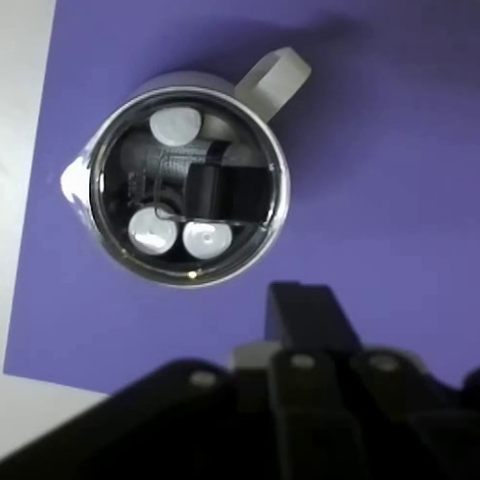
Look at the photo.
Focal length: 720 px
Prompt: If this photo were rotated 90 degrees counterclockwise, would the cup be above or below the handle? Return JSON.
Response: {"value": "below"}

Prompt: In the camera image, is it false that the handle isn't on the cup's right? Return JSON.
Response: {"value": "yes"}

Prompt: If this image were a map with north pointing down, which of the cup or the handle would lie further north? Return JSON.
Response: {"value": "the cup"}

